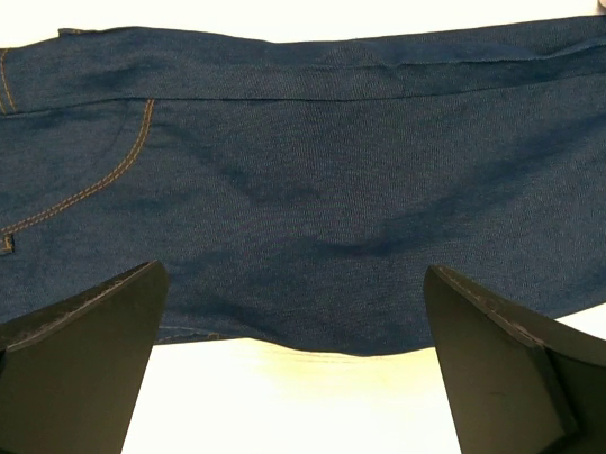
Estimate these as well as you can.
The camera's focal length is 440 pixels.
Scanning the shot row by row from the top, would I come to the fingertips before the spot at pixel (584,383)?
yes
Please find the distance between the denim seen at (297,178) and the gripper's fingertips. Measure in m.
approx. 0.163 metres
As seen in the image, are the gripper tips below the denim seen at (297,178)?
yes
